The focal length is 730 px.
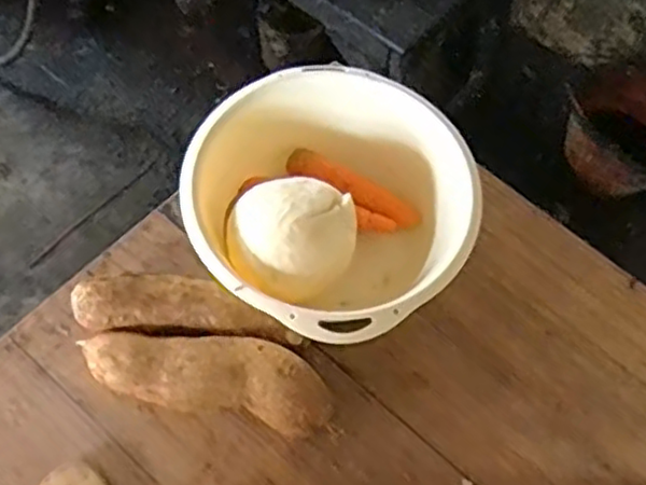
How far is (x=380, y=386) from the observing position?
0.636m

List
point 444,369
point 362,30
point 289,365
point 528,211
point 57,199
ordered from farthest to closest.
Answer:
point 57,199
point 362,30
point 528,211
point 444,369
point 289,365

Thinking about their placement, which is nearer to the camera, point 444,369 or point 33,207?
point 444,369

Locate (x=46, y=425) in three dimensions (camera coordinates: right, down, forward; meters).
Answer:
(-0.227, 0.150, 0.607)

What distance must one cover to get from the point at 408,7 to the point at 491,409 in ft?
2.640

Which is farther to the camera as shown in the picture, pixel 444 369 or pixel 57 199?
pixel 57 199

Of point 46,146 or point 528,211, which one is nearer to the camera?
point 528,211

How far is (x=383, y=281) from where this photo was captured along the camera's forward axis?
0.694 m

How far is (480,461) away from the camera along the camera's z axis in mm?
609

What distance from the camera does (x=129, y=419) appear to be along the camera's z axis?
24.15 inches

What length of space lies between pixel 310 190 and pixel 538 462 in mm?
299

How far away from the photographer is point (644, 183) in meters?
1.587

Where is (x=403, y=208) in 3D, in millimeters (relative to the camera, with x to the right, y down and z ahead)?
(77, -32, 695)

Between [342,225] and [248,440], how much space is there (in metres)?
0.197

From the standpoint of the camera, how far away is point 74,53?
1.704 meters

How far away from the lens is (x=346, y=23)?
126.1cm

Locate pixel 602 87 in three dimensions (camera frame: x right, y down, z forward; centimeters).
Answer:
(66.4, -36.7, 171.7)

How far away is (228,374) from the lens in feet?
1.913

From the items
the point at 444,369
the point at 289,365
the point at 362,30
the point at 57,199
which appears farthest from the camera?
the point at 57,199

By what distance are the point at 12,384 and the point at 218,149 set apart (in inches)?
10.32

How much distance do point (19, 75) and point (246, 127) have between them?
4.111 feet

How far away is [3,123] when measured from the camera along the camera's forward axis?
1.668 m

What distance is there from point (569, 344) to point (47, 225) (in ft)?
3.952
